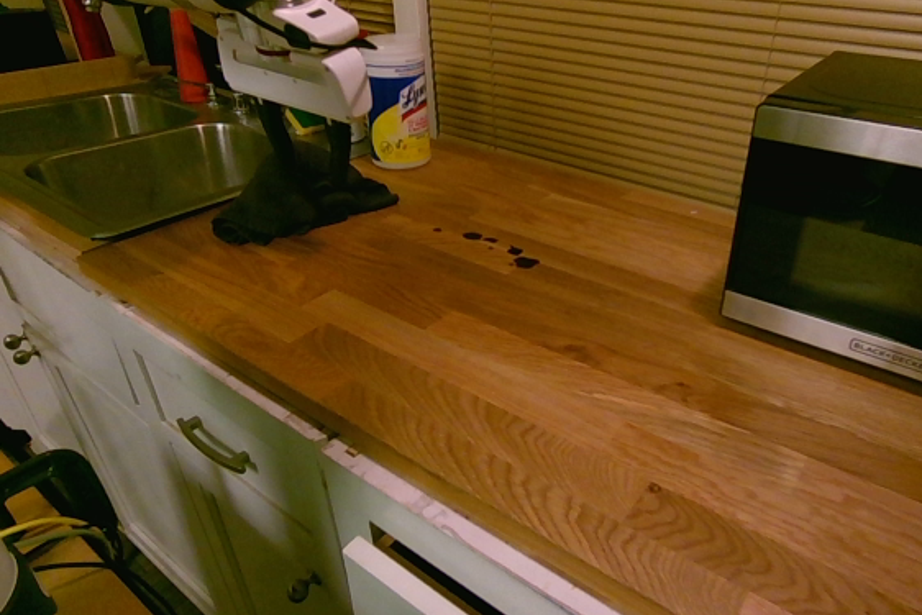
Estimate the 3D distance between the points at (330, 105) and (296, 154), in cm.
14.7
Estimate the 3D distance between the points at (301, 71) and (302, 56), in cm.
3.4
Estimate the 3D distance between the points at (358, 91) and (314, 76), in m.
0.052
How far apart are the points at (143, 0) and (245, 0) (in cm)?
9.8
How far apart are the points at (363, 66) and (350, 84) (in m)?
0.027
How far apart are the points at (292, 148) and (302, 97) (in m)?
0.113
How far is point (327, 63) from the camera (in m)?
0.657
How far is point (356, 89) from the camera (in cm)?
68.2
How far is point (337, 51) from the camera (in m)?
0.664
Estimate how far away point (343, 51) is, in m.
0.668
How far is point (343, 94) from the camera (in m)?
0.674
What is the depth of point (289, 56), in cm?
68.6
